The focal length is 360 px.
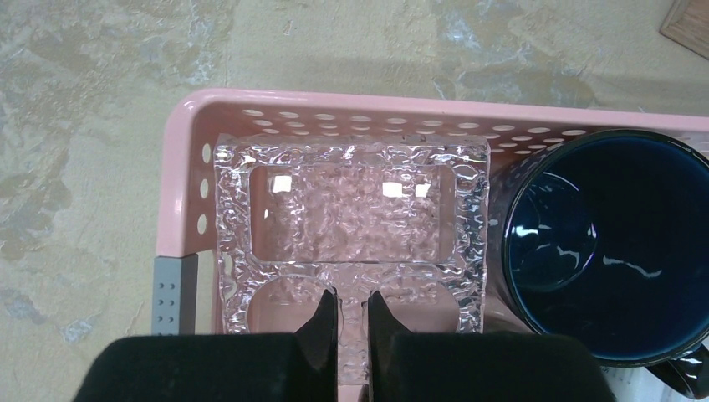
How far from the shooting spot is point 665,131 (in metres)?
0.141

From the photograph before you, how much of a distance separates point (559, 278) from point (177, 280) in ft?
0.652

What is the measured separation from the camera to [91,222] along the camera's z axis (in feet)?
0.726

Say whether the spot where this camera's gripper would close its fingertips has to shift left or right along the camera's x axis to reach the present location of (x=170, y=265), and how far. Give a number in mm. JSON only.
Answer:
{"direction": "left", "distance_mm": 70}

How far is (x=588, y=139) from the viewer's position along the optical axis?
0.443 feet

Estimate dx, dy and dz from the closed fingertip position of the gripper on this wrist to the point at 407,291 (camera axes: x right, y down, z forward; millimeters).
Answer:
(20, -4, -9)

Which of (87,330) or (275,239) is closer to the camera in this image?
(275,239)

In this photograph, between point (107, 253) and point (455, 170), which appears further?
point (107, 253)

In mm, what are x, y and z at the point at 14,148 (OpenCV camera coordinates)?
(-213, -35, 220)

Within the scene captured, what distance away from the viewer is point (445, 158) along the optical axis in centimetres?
12.4

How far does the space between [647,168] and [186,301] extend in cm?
19.3

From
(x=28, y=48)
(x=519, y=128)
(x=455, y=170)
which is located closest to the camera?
(x=455, y=170)

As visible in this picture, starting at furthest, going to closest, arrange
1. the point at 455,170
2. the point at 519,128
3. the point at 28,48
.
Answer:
the point at 28,48 > the point at 519,128 > the point at 455,170

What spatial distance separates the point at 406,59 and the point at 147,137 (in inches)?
6.53

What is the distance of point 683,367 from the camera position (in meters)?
0.145

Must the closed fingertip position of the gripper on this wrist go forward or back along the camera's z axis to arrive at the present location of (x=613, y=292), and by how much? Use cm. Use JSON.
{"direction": "forward", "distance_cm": 2.7}

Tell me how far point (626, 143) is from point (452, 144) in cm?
7.1

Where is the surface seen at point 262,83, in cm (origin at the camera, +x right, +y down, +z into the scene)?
(-6.0, -7.4, 22.1)

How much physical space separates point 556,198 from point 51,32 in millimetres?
319

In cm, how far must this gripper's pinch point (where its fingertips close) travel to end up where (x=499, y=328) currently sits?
11.8

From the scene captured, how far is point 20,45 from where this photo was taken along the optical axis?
8.65 inches

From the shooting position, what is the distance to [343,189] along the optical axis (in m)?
0.134

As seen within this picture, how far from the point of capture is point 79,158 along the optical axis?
0.221 metres

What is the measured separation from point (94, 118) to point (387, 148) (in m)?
0.199

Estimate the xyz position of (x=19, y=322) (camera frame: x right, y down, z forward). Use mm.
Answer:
(-211, 72, 222)

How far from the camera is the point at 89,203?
0.726 ft

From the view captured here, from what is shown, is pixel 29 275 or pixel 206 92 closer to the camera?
pixel 206 92
